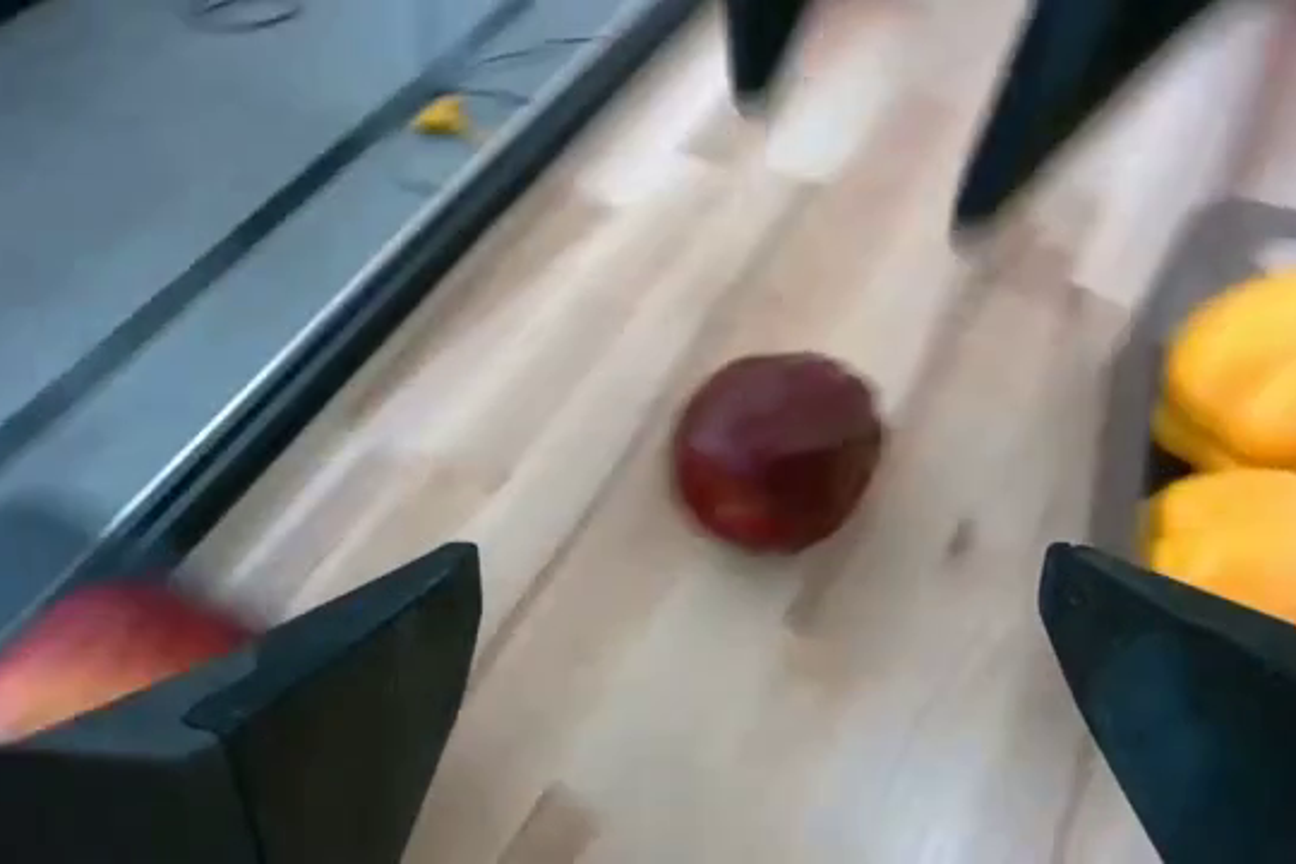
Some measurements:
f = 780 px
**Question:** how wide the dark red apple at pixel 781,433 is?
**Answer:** 7.4 cm.

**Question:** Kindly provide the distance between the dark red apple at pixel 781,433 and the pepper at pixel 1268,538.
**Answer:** 15.8 cm.

